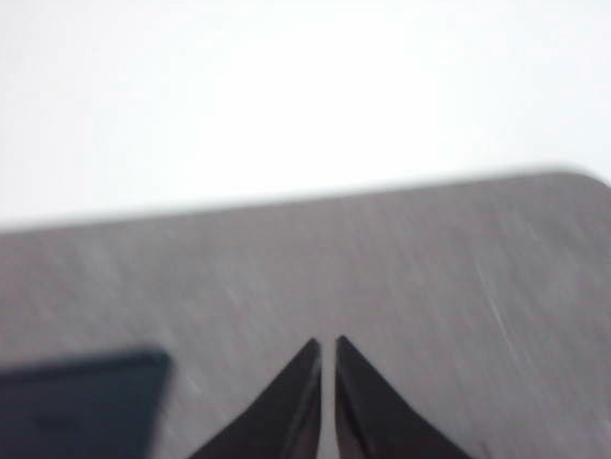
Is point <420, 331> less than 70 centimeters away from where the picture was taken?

Yes

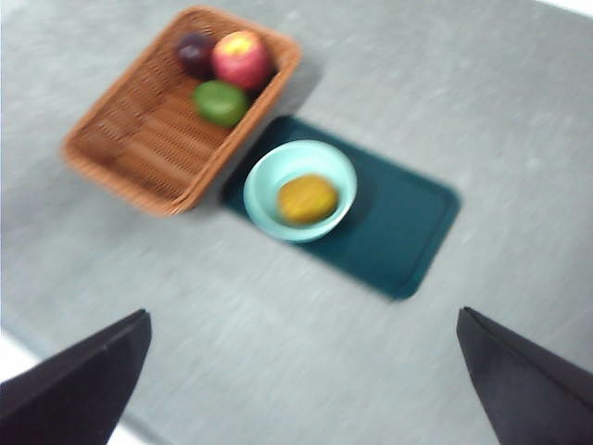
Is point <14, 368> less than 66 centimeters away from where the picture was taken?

Yes

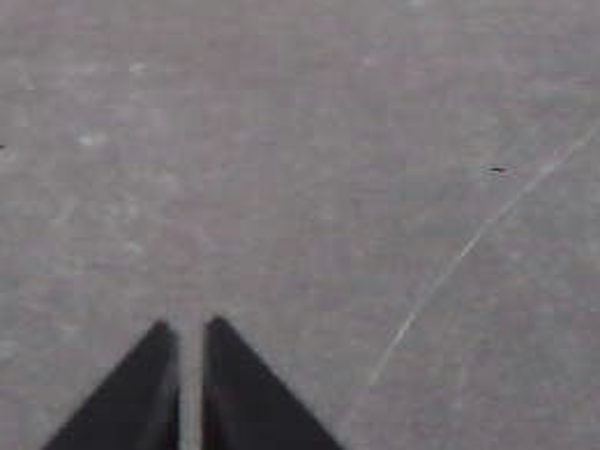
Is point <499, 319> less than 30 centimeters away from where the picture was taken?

No

